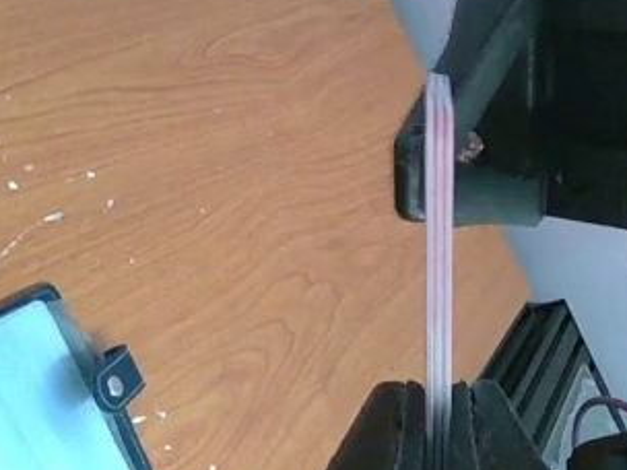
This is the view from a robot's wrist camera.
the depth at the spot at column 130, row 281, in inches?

About 17.2 inches.

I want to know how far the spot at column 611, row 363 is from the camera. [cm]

The depth is 85.5 centimeters.

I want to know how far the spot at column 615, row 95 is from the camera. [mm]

Approximately 172 millimeters.

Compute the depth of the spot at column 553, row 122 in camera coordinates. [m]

It's roughly 0.178 meters from the lens.

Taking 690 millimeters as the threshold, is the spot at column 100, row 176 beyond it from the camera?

no

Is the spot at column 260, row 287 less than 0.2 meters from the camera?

no

